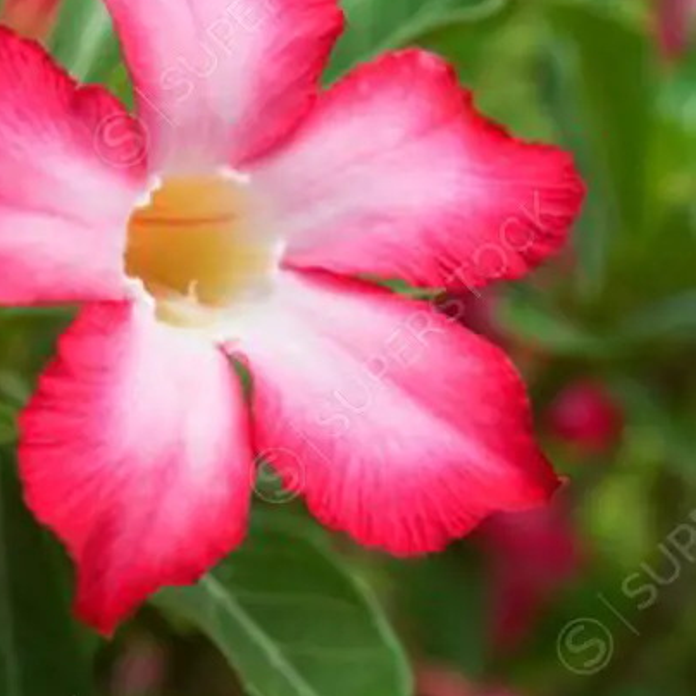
Question: From this vantage point, how far off is the five-petaled flower @ column 216, row 245? In centimeters, please.
Answer: 22.3 cm.

Question: I'd like the distance from the camera to the flower petal @ column 414, row 183. In centimeters, please.
Answer: 21.6 cm.

Question: Looking at this photo, what's the depth of the green leaf @ column 9, row 665? In centimeters, please.
Answer: 24.2 cm.

Question: What's the distance from my viewpoint to the spot at pixel column 197, row 443? In centimeters, please.
Answer: 20.4 cm.

Question: Please tell me the depth of the spot at pixel column 469, row 479 as seen from the camera. In centimeters, please.
Answer: 20.5 cm.

Question: Can you tell how far the spot at pixel column 402, row 271 is from the camera? In centimeters, please.
Answer: 21.5 cm.

